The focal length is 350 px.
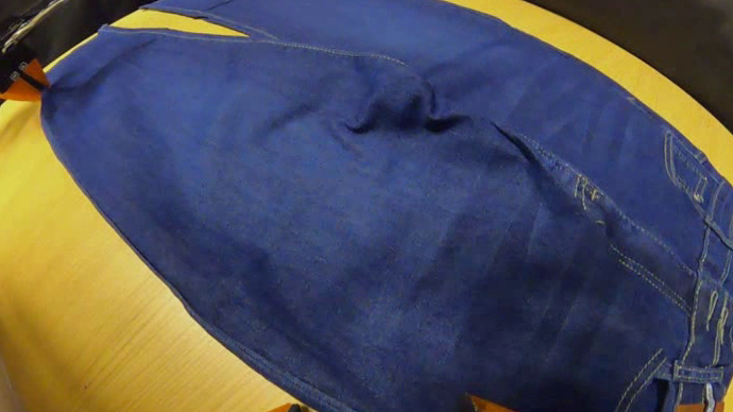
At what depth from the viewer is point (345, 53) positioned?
24.1cm

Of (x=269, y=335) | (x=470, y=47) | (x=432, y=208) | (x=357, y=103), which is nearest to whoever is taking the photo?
(x=269, y=335)

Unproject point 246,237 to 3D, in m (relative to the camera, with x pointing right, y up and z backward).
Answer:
(-0.064, -0.017, -0.173)

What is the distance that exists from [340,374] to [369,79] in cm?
20.5

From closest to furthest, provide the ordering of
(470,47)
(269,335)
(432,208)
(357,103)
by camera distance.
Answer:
(269,335) → (432,208) → (357,103) → (470,47)

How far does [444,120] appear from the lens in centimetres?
20.3

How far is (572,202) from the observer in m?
0.17

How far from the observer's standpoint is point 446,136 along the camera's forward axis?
0.647 ft

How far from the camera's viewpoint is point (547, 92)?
0.23 meters

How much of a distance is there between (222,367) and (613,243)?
23.0 cm

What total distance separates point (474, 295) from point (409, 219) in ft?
0.18

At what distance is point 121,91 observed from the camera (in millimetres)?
247

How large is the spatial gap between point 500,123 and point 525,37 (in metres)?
0.16

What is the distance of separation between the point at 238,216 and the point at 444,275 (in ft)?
0.38

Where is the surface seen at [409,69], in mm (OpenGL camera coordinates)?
(30, 115, -231)

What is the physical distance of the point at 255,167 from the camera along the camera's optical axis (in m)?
0.19

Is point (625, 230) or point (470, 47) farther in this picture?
point (470, 47)

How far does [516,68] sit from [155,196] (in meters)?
0.28

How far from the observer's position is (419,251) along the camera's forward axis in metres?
0.17

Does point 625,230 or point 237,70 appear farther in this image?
point 237,70

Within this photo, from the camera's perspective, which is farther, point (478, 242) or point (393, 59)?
point (393, 59)

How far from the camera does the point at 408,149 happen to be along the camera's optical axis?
0.638 ft

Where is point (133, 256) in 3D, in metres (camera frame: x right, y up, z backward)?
(-0.142, -0.028, -0.171)
